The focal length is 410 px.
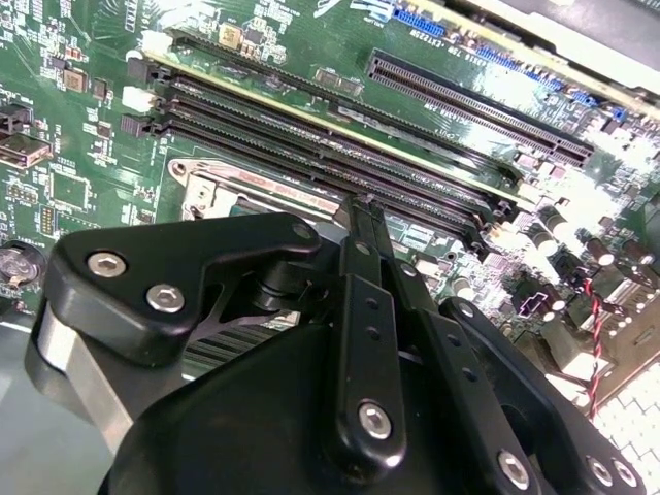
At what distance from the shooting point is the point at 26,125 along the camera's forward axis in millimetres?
164

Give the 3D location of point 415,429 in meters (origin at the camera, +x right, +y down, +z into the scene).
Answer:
(0.016, 0.034, 0.074)

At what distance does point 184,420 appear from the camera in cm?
5.8

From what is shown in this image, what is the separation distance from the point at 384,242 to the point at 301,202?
55 millimetres

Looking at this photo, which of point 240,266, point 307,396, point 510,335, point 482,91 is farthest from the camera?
point 510,335

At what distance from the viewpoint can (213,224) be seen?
0.320ft

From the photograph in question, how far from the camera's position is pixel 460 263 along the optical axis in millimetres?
190

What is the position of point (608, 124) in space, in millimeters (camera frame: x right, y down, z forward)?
(107, -46, 154)

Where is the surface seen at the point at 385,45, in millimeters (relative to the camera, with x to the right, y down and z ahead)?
(20, -70, 143)

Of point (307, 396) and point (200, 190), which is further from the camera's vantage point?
point (200, 190)

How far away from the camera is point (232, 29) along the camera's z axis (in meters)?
0.141

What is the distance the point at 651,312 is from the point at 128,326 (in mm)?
204

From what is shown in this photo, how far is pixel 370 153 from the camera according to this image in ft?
0.522

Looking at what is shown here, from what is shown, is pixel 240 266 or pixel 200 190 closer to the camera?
pixel 240 266

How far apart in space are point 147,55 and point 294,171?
0.214ft

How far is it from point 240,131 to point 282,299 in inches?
3.22

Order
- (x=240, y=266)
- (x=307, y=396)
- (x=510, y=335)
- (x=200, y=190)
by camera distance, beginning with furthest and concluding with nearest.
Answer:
(x=510, y=335) → (x=200, y=190) → (x=240, y=266) → (x=307, y=396)

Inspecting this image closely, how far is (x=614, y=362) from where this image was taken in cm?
18.1

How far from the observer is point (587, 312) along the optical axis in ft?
0.612

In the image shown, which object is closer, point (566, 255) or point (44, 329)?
point (44, 329)

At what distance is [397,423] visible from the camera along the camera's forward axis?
65 millimetres

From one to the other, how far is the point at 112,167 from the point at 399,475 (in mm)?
166

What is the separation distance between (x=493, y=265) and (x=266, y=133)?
0.118 meters
